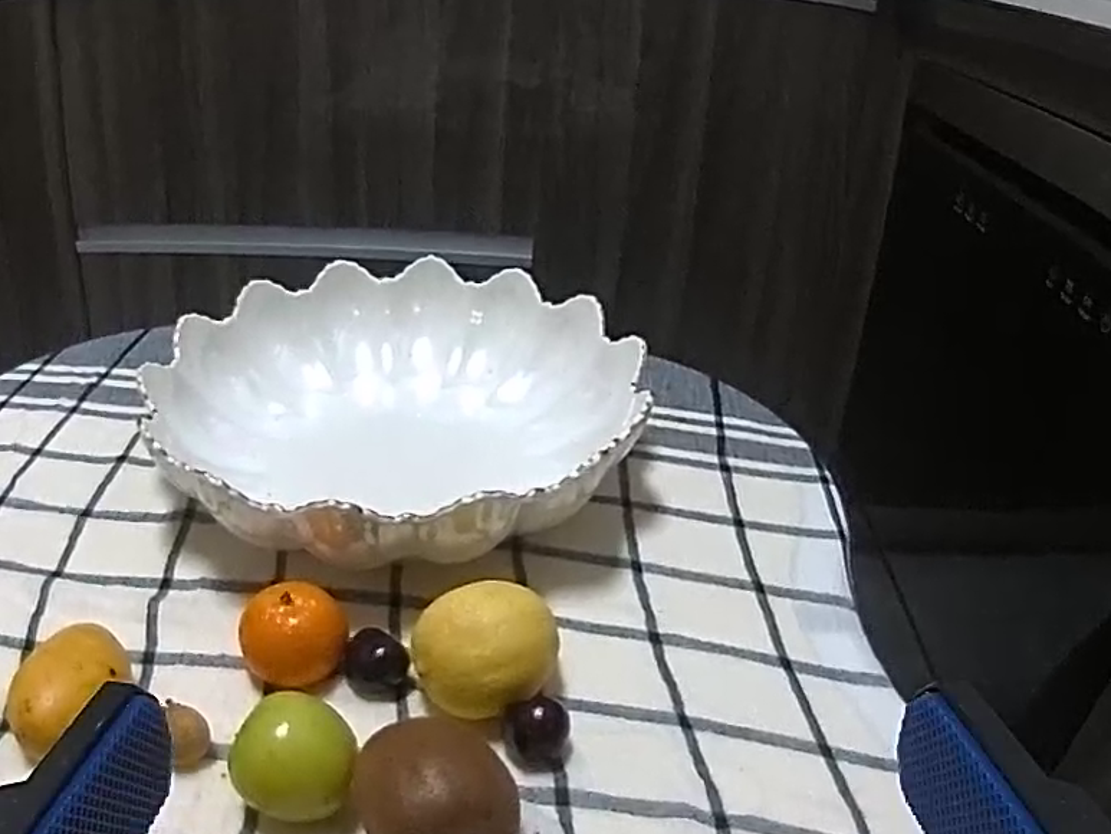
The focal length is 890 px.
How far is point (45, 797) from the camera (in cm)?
7.8
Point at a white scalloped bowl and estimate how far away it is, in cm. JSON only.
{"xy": [420, 416], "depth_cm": 56.2}
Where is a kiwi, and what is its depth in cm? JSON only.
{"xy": [436, 798], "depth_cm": 26.9}
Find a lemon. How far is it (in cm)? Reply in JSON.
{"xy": [485, 643], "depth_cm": 33.6}
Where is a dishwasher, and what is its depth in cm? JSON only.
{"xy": [1067, 325], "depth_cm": 56.2}
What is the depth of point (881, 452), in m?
0.947
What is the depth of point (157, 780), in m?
0.102
